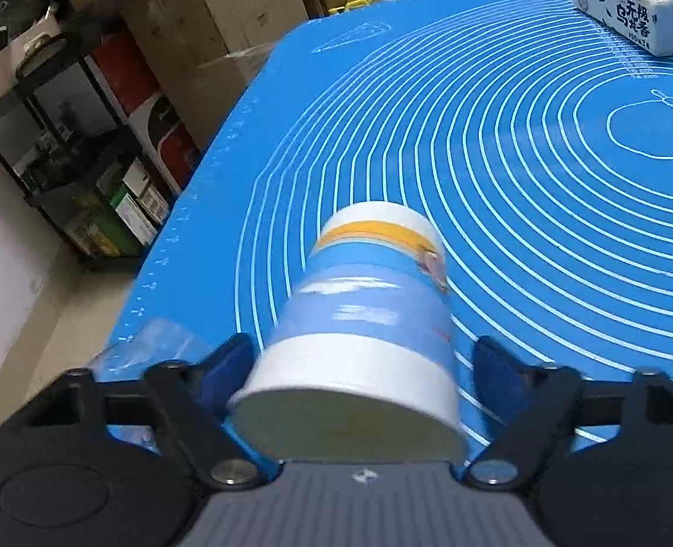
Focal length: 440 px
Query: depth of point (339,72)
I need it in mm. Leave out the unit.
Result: 375
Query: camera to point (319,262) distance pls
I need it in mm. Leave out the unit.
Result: 140
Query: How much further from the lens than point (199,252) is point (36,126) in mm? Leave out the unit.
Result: 699
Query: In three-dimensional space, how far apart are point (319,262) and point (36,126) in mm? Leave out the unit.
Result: 1228
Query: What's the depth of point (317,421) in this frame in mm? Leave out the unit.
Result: 103
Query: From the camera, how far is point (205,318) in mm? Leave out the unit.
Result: 229
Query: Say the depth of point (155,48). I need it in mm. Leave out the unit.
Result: 863
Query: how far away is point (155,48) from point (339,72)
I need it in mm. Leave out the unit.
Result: 724
